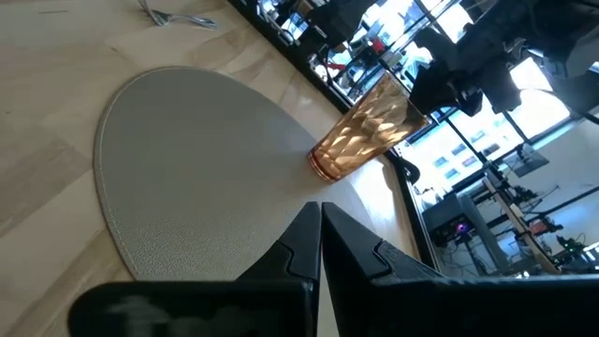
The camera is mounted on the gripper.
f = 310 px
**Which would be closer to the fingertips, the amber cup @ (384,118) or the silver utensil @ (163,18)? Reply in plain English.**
The amber cup is closer.

